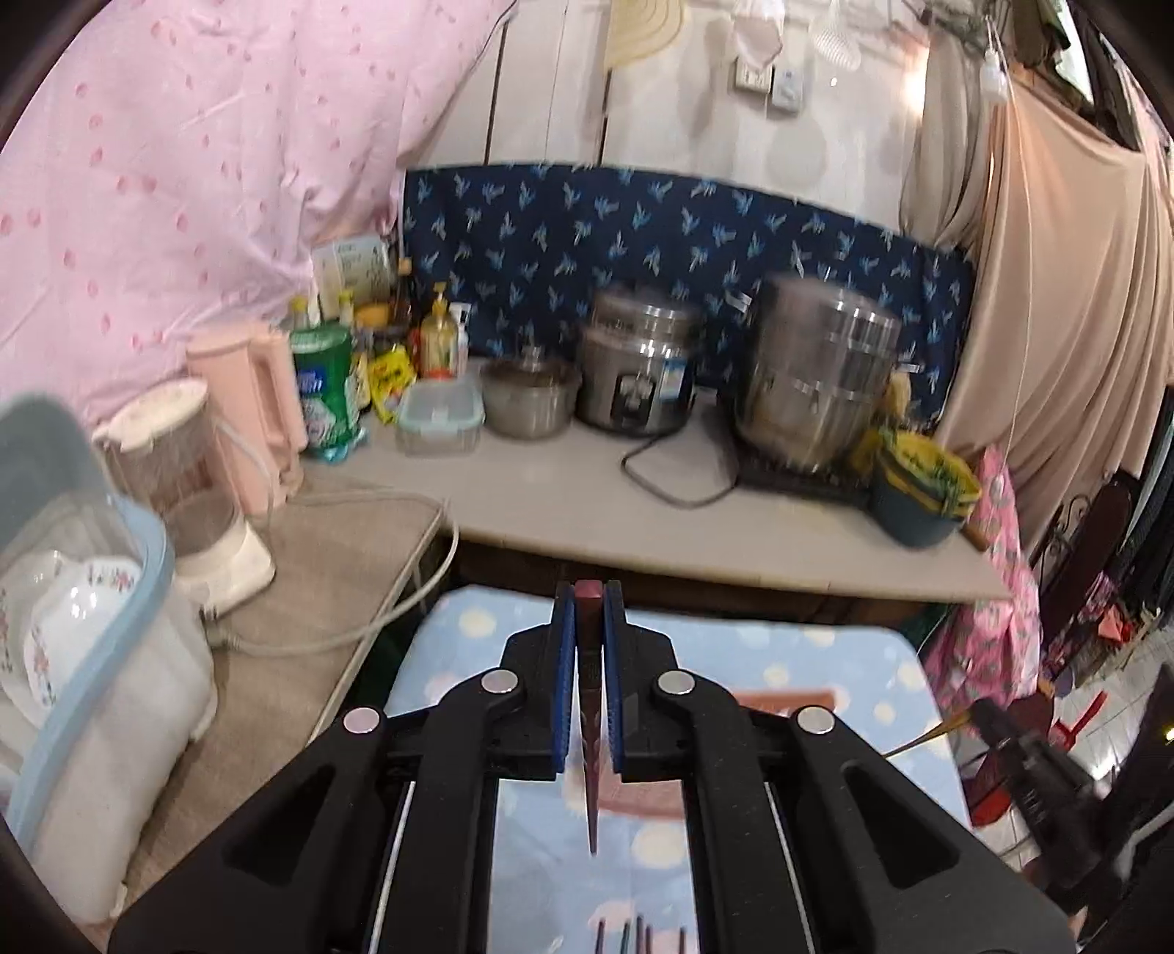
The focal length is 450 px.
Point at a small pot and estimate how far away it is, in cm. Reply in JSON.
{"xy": [529, 393], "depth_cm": 76.7}
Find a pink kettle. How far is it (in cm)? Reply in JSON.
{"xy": [261, 412], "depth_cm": 45.8}
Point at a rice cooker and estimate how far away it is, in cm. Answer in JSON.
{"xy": [635, 375], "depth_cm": 78.5}
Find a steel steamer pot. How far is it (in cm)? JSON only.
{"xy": [819, 375], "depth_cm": 65.3}
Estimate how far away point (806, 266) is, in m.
0.874
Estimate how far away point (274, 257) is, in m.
0.580
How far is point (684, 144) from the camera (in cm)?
85.7
